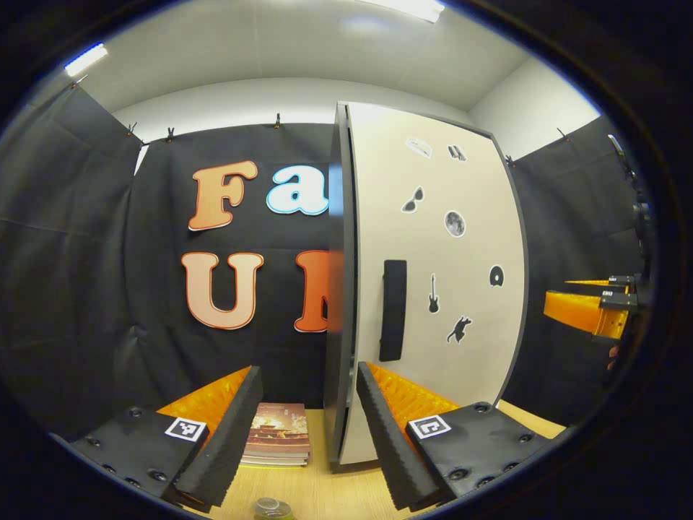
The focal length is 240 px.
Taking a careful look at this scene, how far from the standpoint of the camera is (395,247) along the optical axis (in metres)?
0.34

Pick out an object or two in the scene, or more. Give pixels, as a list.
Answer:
- pale wooden table [315,491]

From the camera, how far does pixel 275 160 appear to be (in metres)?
0.79

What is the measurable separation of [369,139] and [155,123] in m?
1.56

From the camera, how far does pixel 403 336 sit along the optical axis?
1.075 ft

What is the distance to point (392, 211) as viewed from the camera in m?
0.35

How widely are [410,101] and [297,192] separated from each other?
1.42 m

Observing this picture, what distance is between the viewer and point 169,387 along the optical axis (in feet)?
1.88

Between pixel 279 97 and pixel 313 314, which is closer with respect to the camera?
pixel 313 314

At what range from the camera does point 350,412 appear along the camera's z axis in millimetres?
293

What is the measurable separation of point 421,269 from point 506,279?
8.42 inches

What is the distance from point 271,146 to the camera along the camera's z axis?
0.80m

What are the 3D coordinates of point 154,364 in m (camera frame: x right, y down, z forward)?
(-0.700, 0.456, 0.558)

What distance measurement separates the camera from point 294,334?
0.71 m

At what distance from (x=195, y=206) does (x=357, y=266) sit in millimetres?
709

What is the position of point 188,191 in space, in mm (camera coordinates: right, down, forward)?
(-588, -308, 690)

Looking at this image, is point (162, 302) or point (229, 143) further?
point (229, 143)
